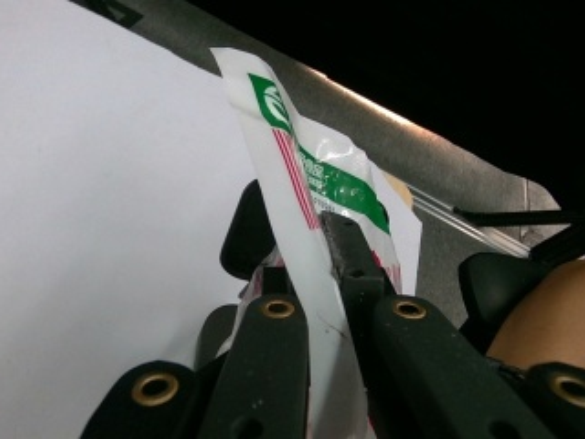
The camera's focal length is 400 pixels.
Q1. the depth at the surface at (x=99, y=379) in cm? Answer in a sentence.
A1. That's 25 cm.

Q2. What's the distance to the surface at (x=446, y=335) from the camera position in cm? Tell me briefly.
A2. Maybe 6 cm.

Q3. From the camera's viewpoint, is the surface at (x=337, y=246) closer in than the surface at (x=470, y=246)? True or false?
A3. True

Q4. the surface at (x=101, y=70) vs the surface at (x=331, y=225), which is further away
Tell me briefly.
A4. Farther: the surface at (x=101, y=70)

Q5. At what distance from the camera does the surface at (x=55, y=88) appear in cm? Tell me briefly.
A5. Looks like 36 cm.

